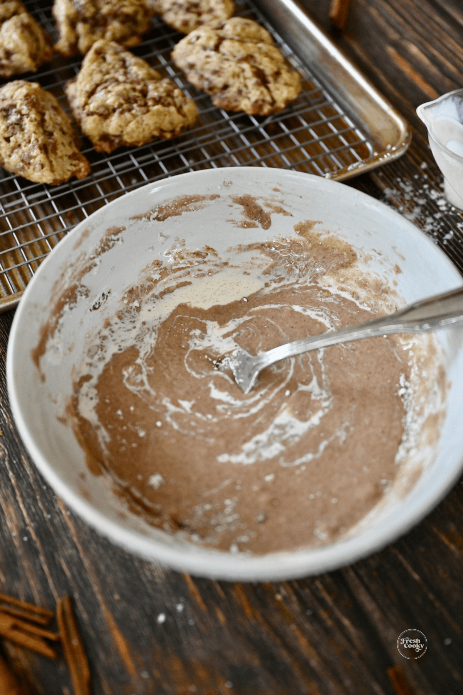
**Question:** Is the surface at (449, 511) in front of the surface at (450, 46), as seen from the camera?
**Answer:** yes

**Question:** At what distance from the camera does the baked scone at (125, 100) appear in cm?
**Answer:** 46.3 cm

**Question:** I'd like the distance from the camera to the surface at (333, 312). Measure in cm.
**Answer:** 39.9 cm

